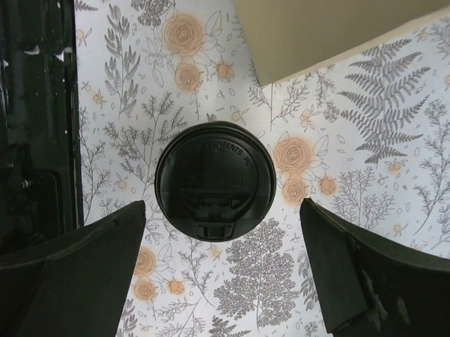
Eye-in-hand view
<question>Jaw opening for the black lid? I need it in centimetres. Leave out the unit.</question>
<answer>8.5</answer>
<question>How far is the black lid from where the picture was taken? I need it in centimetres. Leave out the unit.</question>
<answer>18.9</answer>
